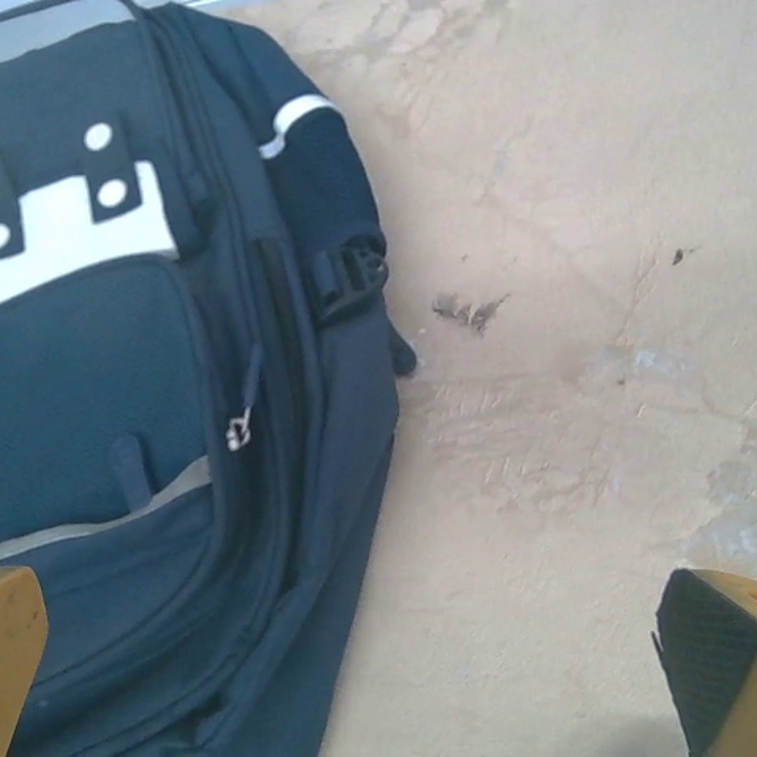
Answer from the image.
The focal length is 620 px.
**Question:** How far to go forward till I'm level with the bag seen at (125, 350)? A rough figure will do.
**Answer:** approximately 6 inches

**Question:** Relative to the hand, does the bag fall on the left or right?
**Answer:** left

